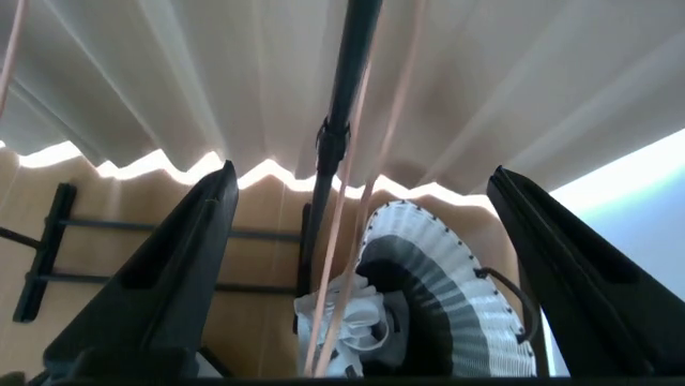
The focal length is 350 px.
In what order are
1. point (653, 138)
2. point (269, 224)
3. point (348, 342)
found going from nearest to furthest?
point (348, 342) → point (653, 138) → point (269, 224)

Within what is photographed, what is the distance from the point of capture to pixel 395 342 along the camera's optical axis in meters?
0.94

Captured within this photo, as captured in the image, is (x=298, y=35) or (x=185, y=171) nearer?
(x=298, y=35)

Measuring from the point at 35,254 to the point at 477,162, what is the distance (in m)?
1.23

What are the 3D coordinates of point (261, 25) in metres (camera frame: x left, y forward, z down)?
(0.133, 0.583, -0.284)

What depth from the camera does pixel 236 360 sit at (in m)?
0.92

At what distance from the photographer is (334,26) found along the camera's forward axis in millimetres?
572

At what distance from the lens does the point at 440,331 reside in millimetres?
864

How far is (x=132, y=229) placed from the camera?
97.3cm

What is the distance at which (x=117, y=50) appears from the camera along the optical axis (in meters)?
0.60

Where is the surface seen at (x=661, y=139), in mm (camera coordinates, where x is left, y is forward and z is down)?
(-670, 719, -113)

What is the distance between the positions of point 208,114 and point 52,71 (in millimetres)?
292

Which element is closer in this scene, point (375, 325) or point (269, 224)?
point (375, 325)

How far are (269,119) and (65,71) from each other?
405 millimetres

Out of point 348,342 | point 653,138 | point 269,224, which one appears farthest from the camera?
point 269,224

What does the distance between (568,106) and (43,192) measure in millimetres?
1336

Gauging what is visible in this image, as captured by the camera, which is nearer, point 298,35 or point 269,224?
point 298,35

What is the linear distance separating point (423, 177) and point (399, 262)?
0.33 metres

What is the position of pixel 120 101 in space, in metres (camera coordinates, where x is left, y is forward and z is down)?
(0.487, 0.763, -0.205)

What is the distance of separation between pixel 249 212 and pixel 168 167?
0.28 m

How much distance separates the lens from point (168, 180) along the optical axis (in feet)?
3.36

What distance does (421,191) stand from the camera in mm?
1165

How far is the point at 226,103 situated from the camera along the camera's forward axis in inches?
30.97
